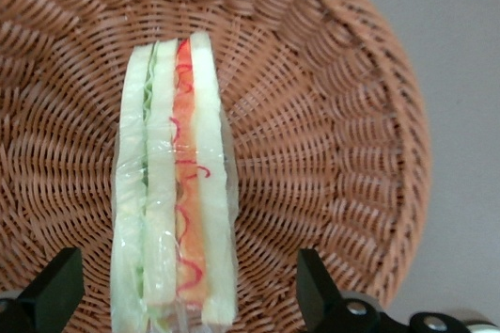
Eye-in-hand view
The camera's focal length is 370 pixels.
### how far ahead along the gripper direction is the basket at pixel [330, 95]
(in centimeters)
7.9 centimeters

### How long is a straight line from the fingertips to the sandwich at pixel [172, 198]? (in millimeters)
31 millimeters

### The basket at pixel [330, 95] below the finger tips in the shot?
No

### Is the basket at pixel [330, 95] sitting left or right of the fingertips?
Right

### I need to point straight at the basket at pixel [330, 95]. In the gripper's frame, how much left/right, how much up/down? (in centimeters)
8.3 centimeters to the right / 6.7 centimeters up

